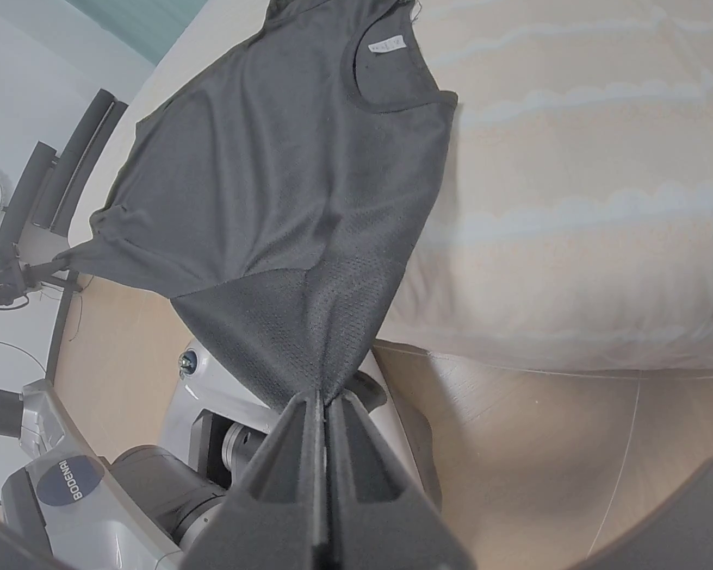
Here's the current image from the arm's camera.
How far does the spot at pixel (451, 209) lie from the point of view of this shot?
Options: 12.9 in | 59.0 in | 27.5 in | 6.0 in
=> 6.0 in
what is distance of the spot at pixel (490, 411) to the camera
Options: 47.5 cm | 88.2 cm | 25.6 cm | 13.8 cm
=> 47.5 cm
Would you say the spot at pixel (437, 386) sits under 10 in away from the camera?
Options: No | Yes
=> No
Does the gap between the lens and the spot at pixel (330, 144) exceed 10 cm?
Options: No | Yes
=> Yes
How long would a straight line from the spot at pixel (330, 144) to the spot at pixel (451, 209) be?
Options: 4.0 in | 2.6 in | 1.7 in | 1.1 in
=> 4.0 in
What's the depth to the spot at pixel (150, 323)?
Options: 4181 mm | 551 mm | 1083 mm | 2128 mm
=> 1083 mm
